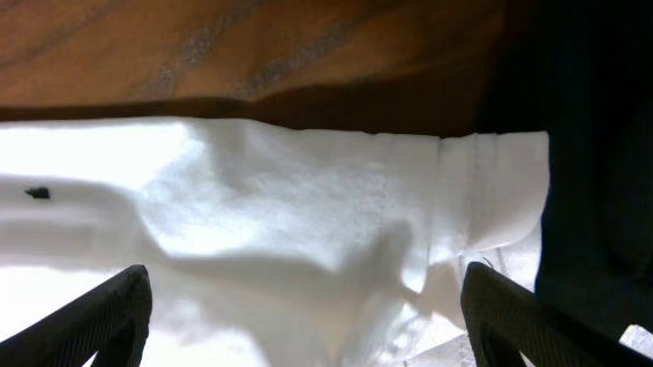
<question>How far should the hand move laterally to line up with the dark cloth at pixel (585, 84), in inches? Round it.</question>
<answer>3 right</answer>
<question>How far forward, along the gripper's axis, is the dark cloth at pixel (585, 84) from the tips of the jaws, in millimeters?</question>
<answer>43</answer>
